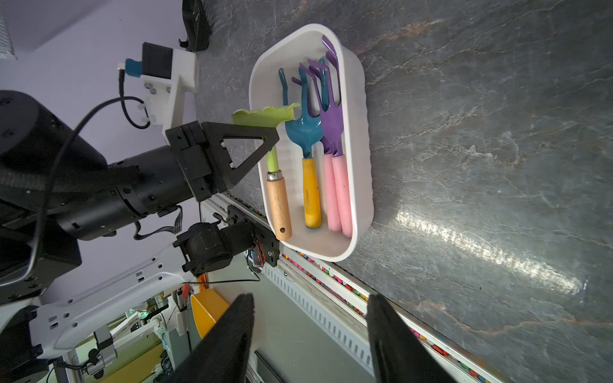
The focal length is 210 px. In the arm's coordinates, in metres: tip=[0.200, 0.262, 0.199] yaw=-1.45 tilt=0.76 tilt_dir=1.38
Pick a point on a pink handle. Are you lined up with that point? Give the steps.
Pink handle: pixel (339, 161)
Going straight down, the gripper lands at: (428, 202)
Error right in the image ~ -0.096 m
Error up in the image ~ 0.035 m
Image right, in the arm's axes = (cos(yaw), sin(yaw)) = (cos(-1.45), sin(-1.45)) = (0.121, -0.993)
Image up, in the arm's axes = (-sin(yaw), cos(yaw)) = (0.993, 0.121)
Move = error right * image right + error up * image up = -0.096 * (0.121, -0.993) + 0.035 * (0.993, 0.121) = (0.023, 0.100) m
Target = tip + move = (0.200, 0.262) + (0.023, 0.100) = (0.223, 0.362) m
Distance to move = sqrt(0.023**2 + 0.100**2) = 0.103 m
Lined up (within 0.02 m)? 0.103 >= 0.02, so no
